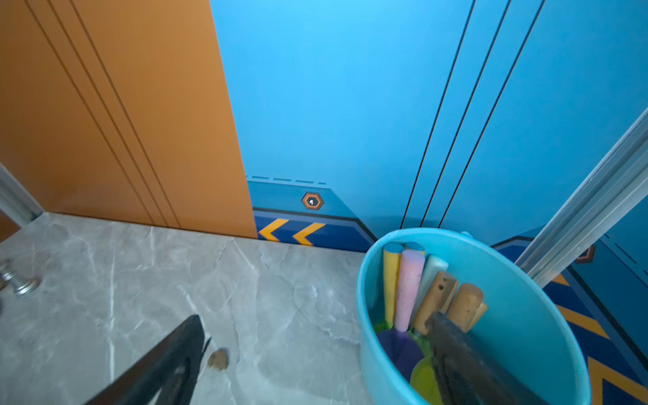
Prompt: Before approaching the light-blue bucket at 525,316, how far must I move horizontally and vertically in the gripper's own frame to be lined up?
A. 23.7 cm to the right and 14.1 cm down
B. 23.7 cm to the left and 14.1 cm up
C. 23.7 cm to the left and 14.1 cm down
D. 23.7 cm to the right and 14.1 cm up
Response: A

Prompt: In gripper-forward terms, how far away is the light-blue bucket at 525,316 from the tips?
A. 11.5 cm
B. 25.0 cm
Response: A

